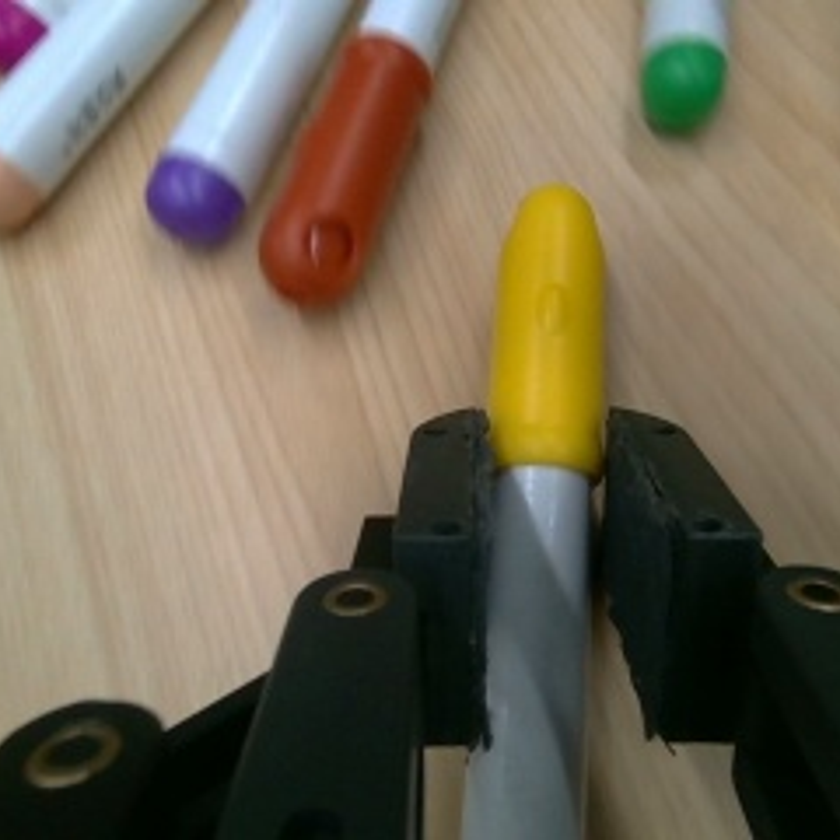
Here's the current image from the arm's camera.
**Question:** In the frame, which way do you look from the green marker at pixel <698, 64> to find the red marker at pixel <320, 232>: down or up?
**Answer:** down

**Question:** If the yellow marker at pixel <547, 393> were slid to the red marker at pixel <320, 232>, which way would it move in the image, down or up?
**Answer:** up

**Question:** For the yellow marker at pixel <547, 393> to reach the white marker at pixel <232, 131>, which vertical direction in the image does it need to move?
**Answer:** up

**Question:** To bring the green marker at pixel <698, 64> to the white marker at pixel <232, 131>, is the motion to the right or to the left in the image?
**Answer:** left

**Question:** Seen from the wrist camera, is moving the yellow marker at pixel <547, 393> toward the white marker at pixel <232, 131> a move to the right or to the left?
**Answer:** left

